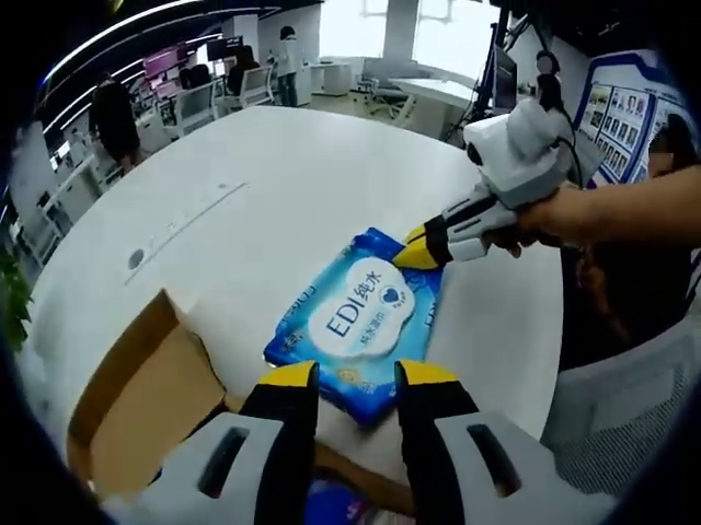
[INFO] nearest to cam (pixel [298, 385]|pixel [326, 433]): pixel [298, 385]
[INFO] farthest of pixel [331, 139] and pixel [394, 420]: pixel [331, 139]
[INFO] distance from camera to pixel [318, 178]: 38.4 cm
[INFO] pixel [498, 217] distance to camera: 15.5 cm
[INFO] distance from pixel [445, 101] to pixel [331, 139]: 161.5 cm
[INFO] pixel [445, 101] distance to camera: 148.0 cm
